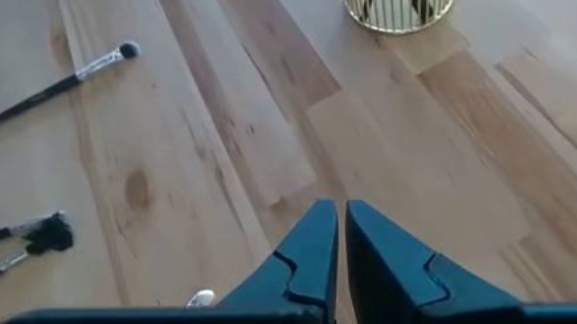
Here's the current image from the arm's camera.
**Depth-wise, the point at (x=336, y=139) or the point at (x=518, y=179): which comes first?**
The point at (x=518, y=179).

**Compared with the point at (x=449, y=49), is the point at (x=547, y=150) farther from the camera? Reply YES or NO.**
NO.

**Depth of the point at (x=254, y=245) from the viewer?**
0.250 m.

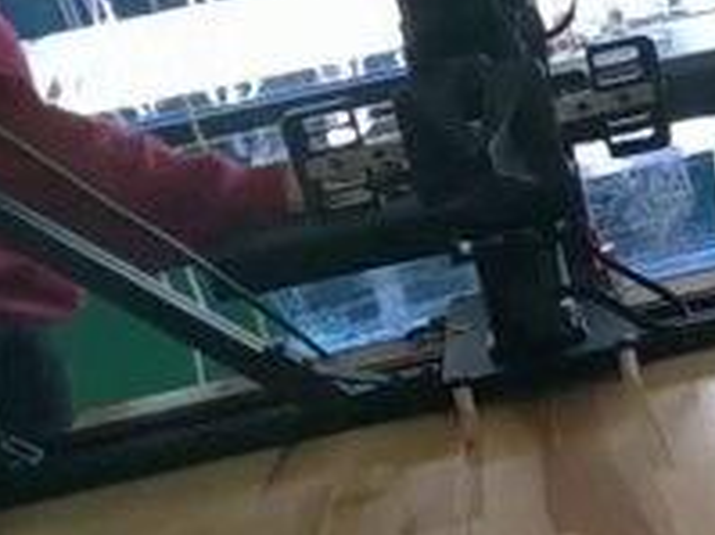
**Depth-wise, the point at (x=601, y=127) or the point at (x=508, y=317): which comes first?**
The point at (x=601, y=127).

**Compared with the point at (x=626, y=342), is the point at (x=432, y=84) farther from the camera? Reply YES or NO.**
NO.

**Depth of the point at (x=519, y=490) from the viewer?**
0.601 m.

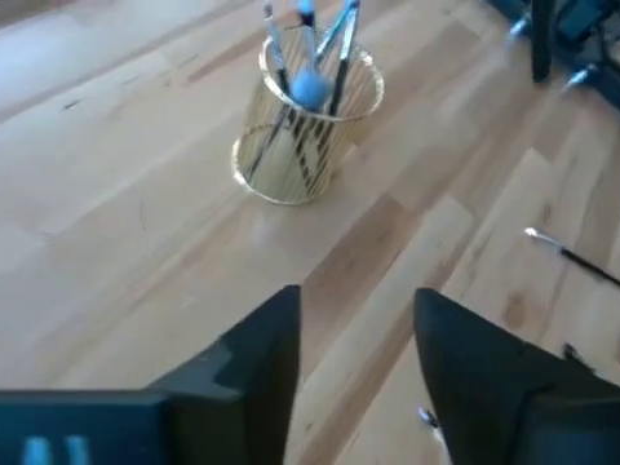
**Depth-wise, the point at (x=443, y=266) or the point at (x=0, y=222): which comes first?**
The point at (x=0, y=222).

**Compared with the point at (x=256, y=377), is the point at (x=597, y=220) farther from the camera? Reply YES or NO.**
YES.

**Depth of the point at (x=456, y=57) from the viewer?**
0.492 m.

